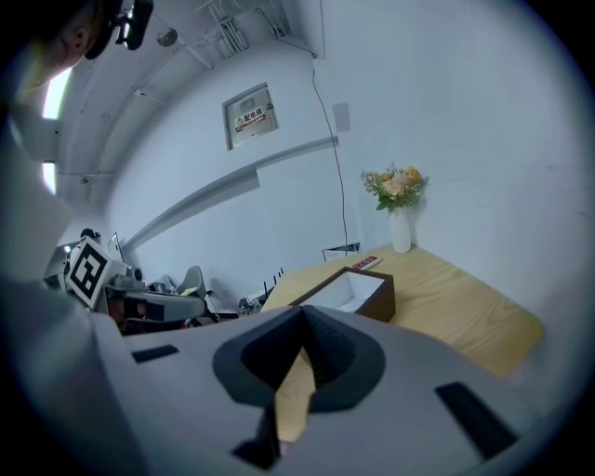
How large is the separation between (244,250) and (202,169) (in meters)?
0.86

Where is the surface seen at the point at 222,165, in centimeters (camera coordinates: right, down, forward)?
(-65.3, -60.6, 102.1)

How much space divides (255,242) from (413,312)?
120.7 centimetres

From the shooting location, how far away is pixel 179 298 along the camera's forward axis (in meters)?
0.13

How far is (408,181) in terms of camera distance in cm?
36.5

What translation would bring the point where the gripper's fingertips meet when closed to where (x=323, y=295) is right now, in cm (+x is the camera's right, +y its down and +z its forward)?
(5.7, 7.6, 18.7)

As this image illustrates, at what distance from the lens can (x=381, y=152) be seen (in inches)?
21.24

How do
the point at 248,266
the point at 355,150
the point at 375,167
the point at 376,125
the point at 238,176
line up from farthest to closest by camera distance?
the point at 248,266 → the point at 238,176 → the point at 355,150 → the point at 375,167 → the point at 376,125

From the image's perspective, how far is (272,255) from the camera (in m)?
1.24

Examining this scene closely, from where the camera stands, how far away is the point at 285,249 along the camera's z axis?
1.13 metres

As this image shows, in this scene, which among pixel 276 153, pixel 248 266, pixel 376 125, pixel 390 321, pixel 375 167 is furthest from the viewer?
pixel 248 266

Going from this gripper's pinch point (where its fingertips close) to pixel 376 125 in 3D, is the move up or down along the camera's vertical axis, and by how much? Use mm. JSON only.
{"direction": "up", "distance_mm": 549}

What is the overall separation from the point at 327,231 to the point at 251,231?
0.67 meters

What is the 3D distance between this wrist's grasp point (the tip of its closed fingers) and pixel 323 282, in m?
0.21

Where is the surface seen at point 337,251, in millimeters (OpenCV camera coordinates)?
(272, 108, 1013)

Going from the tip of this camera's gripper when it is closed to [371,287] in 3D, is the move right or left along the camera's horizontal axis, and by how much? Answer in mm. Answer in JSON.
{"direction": "right", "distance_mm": 160}

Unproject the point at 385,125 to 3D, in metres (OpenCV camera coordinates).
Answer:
(0.342, -0.446, 0.425)

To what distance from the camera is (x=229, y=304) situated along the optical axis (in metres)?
1.45

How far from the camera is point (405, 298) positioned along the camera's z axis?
0.27 meters

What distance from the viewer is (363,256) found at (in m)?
0.56

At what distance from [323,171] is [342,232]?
476 millimetres

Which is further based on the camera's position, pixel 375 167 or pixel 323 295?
pixel 375 167

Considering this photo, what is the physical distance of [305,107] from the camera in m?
0.84

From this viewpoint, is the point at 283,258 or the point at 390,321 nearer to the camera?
the point at 390,321

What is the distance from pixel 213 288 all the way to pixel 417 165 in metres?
1.97

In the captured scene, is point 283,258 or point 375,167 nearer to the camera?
point 375,167

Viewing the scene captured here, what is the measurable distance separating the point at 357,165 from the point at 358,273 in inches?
34.20
